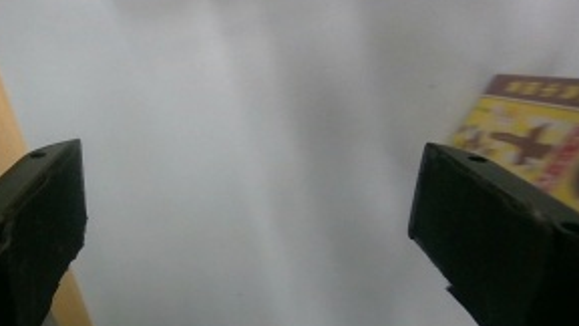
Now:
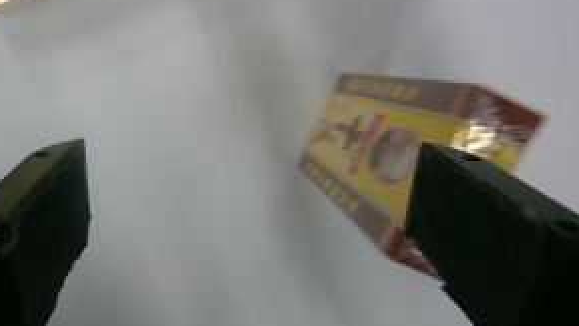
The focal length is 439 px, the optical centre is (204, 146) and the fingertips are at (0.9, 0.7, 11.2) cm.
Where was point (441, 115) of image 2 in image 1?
out of view
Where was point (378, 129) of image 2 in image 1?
out of view
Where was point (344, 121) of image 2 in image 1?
[511, 131]
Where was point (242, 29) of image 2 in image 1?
[378, 12]
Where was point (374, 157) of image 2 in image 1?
out of view
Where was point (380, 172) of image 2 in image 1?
out of view
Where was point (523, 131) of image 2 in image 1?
out of view
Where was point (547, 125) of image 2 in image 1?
out of view
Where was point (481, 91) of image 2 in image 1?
out of view
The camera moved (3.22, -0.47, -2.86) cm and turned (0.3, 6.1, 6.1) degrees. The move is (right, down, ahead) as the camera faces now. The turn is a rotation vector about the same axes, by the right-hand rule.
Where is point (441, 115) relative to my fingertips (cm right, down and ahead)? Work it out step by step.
Match in image 1: out of view, so can't triangulate
Depth ≈ 14.2 cm
Right of the camera = (x − centre x) × depth / focal length = (441 − 204) × 14.2 / 439 = 7.7 cm
Down from the camera = (y − centre y) × depth / focal length = (115 − 146) × 14.2 / 439 = -1.0 cm
Offset = (right, down, depth) − fingertips = (7.7, -1.0, 14.2) − (0.9, 0.7, 11.2) = (6.8, -1.7, 3.0) cm
Is that point where the fingertips would close? no
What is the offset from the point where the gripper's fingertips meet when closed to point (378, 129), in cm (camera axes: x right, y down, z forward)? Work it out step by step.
Match in image 1: out of view, so can't triangulate
Depth ≈ 17.6 cm
Right of the camera = (x − centre x) × depth / focal length = (378 − 204) × 17.6 / 439 = 7.0 cm
Down from the camera = (y − centre y) × depth / focal length = (129 − 146) × 17.6 / 439 = -0.7 cm
Offset = (right, down, depth) − fingertips = (7.0, -0.7, 17.6) − (0.9, 0.7, 11.2) = (6.1, -1.4, 6.4) cm
Is that point where the fingertips would close? no
